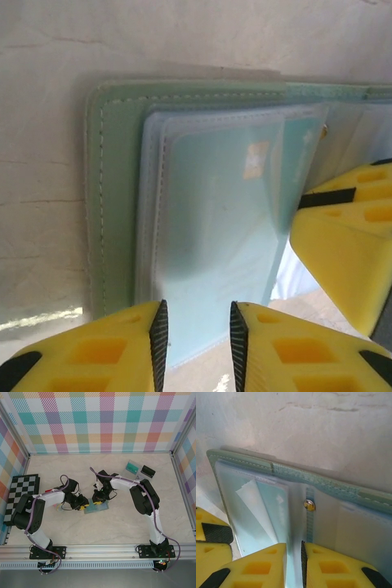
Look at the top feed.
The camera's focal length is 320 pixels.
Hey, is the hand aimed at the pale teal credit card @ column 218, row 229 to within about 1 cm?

No.

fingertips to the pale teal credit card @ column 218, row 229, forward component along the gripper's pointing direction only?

0.6 in.

